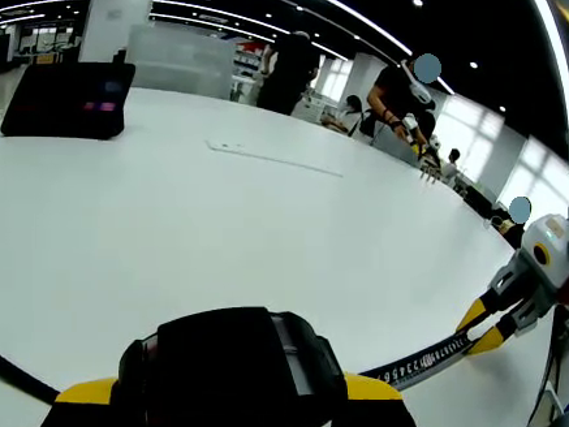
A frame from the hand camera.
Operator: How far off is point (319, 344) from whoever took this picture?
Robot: 86 millimeters
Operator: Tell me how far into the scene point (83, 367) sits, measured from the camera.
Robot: 106 millimeters
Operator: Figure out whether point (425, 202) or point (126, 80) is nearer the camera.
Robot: point (126, 80)
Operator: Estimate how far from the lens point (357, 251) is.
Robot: 335 millimeters
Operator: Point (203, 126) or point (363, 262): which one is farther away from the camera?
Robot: point (203, 126)
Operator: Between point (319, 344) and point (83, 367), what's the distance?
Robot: 131 millimeters
